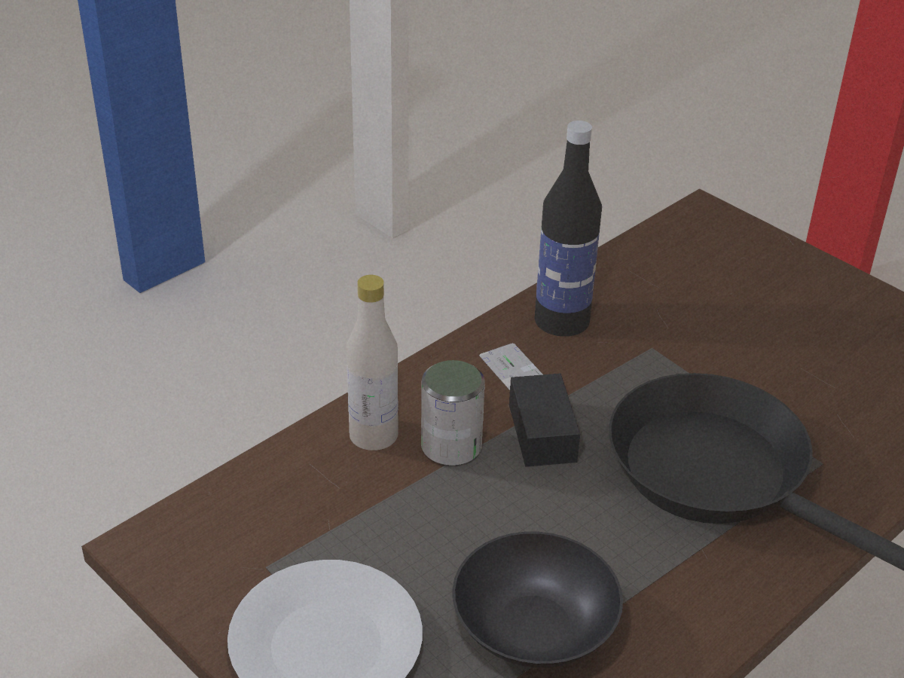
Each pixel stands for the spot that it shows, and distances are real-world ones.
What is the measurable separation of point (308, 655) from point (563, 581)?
0.286 m

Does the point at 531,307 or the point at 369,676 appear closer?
the point at 369,676

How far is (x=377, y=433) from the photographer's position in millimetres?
1620

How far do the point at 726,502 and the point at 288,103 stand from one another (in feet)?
7.601

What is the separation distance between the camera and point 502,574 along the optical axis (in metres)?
1.461

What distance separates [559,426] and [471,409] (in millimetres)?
115

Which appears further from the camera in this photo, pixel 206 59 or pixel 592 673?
pixel 206 59

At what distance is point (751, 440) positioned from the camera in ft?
5.437

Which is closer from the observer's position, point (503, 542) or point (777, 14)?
point (503, 542)

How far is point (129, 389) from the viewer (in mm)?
2681

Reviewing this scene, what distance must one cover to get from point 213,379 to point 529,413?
1233 mm

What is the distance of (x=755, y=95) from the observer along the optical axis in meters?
3.693

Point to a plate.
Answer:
(325, 624)

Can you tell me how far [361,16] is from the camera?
2838 millimetres

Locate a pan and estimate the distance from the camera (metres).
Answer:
[723,455], 1.635 metres

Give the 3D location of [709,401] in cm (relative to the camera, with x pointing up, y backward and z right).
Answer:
(-7.9, -169.3, 32.4)

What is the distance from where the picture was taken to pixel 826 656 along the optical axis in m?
2.202

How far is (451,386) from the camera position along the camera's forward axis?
156.2 cm

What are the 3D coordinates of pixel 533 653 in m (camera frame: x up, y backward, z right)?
(-0.326, -1.395, 0.085)
